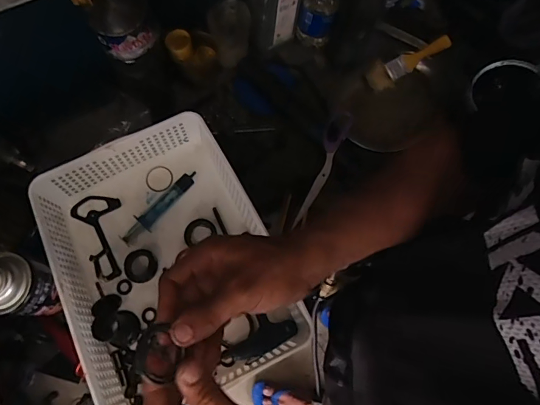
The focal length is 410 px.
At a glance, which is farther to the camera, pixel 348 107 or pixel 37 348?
pixel 348 107

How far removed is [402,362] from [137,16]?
1.493ft

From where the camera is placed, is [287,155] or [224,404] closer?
[224,404]

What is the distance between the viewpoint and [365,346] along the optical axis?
426mm

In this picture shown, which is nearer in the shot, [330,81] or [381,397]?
[381,397]

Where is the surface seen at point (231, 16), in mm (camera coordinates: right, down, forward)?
(-64, -311, 662)

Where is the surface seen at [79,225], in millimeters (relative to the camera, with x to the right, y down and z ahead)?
(-273, 32, 568)

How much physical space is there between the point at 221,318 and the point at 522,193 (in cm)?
21.7

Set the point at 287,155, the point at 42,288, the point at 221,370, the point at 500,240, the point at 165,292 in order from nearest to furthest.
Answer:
the point at 500,240 → the point at 165,292 → the point at 42,288 → the point at 221,370 → the point at 287,155

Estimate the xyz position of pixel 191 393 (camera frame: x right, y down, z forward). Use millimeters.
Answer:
(-56, 131, 291)

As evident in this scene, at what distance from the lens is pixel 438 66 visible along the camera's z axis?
2.307 ft

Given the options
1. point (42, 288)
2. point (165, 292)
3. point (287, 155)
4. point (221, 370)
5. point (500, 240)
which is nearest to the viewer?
point (500, 240)

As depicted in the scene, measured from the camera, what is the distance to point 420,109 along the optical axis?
0.675m

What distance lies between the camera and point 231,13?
65.8cm

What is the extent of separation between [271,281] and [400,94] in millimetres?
488

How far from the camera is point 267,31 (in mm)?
681

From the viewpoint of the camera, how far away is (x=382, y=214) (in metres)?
0.392

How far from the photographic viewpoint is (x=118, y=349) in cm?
51.7

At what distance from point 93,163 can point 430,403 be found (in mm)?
459

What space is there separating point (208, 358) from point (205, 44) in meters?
0.474

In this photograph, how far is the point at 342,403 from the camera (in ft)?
1.686

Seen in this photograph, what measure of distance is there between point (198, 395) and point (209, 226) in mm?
302

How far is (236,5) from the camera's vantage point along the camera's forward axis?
64.8 cm
